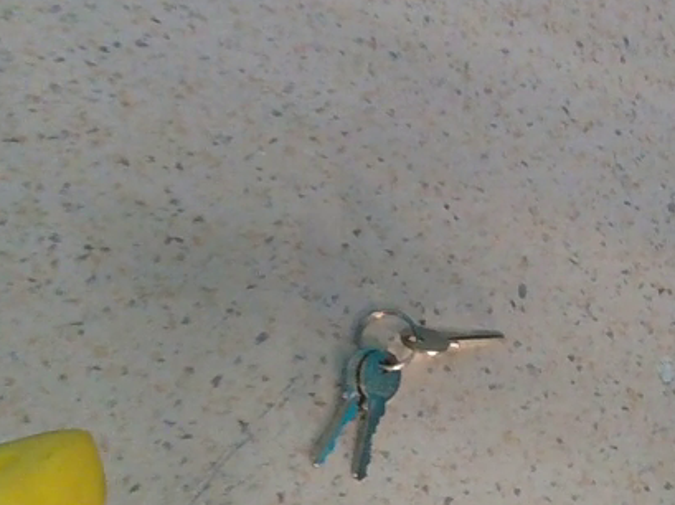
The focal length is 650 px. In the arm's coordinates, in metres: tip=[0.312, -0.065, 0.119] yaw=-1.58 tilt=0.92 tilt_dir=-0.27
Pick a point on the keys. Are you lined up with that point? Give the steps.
Keys: at (391, 375)
Going straight down, the gripper lands at: (284, 489)
Error right in the image ≈ 0.032 m
Error up in the image ≈ 0.035 m
Image right, in the arm's axes = (cos(yaw), sin(yaw)) = (cos(-1.58), sin(-1.58)) = (-0.009, -1.000)
Image up, in the arm's axes = (-sin(yaw), cos(yaw)) = (1.000, -0.009)
Move = error right × image right + error up × image up = 0.032 × (-0.009, -1.000) + 0.035 × (1.000, -0.009) = (0.035, -0.032) m
New position = tip + move = (0.312, -0.065) + (0.035, -0.032) = (0.347, -0.097) m
Distance to move = √(0.035² + (-0.032)²) = 0.047 m
Lined up (within 0.02 m)? 0.047 ≥ 0.02, so no
